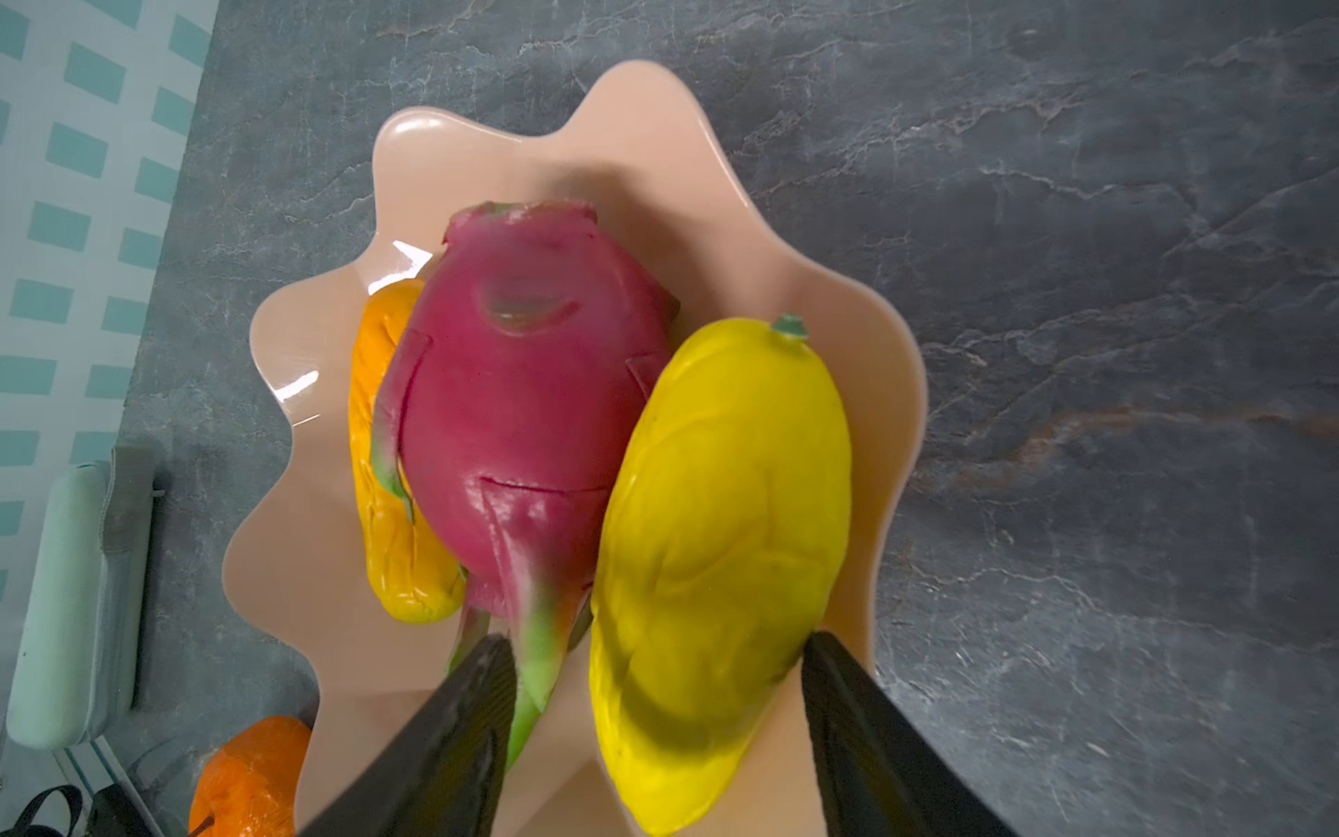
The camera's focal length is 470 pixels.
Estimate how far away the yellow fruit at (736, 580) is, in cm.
9.2
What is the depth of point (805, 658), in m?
0.09
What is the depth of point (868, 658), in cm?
10.6
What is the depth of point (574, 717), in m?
0.17
